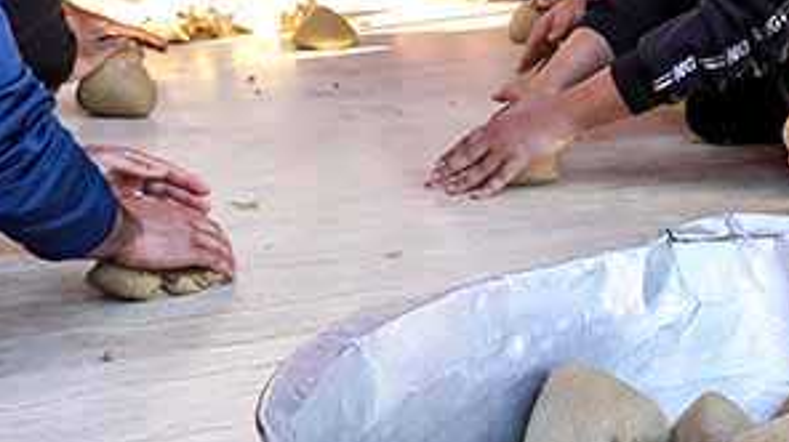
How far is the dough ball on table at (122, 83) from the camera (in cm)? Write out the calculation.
Opposite edges: (75, 90), (159, 90)
Real span ≈ 14.0 cm
Apparent span = 159 - 75 = 84 px
Focal length ≈ 1620 px
Distance from the camera = focal length * real span / apparent span = 1620 * 14.0 / 84 = 270.0 cm
